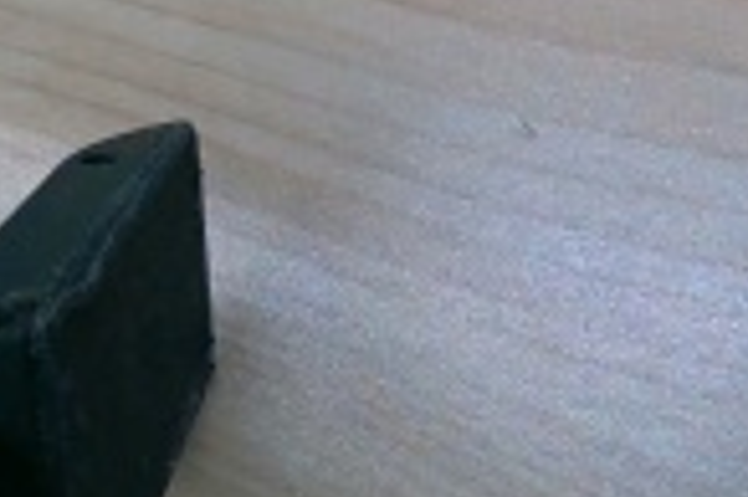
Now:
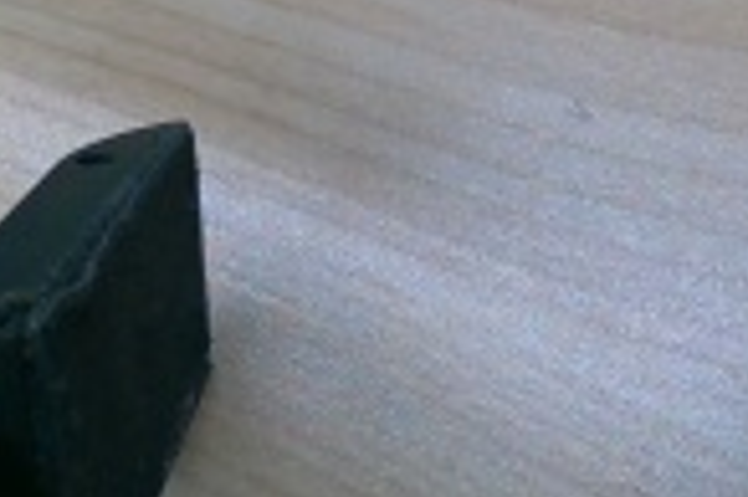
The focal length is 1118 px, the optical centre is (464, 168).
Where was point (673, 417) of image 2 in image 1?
[619, 438]
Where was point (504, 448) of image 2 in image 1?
[449, 474]
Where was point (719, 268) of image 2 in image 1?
[666, 286]
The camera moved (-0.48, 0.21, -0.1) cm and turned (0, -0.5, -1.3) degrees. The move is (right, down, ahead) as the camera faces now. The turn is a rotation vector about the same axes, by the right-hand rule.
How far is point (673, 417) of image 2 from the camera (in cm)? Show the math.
Match in image 1: (619, 438)
Lens distortion: small
Without the rotation = (619, 438) rotated by (0, 0.5, 1.3) degrees = (623, 442)
Shift in x = 623 - 673 = -50 px
Pixels from centre = 623 - 464 = 159 px
Depth = (focal length * move right - pixels from centre * move ahead) / shift = (1118 * (-0.48) - 159 * (-0.1)) / (-50) = (-536.64 - (-15.9)) / (-50) = -520.74 / (-50) = 10.4 cm
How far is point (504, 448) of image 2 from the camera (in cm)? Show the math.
Match in image 1: (449, 474)
Lens distortion: small
Without the rotation = (449, 474) rotated by (0, 0.5, 1.3) degrees = (452, 474)
Shift in x = 452 - 504 = -52 px
Pixels from centre = 452 - 464 = -12 px
Depth = (focal length * move right - pixels from centre * move ahead) / shift = (1118 * (-0.48) - (-12) * (-0.1)) / (-52) = (-536.64 - 1.2) / (-52) = -537.84 / (-52) = 10.3 cm
